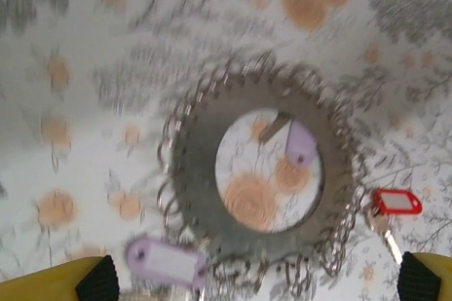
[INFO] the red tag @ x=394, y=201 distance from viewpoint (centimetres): 30.8
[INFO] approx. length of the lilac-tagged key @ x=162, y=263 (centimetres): 4.9
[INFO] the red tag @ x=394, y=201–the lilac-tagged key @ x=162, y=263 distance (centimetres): 19.1
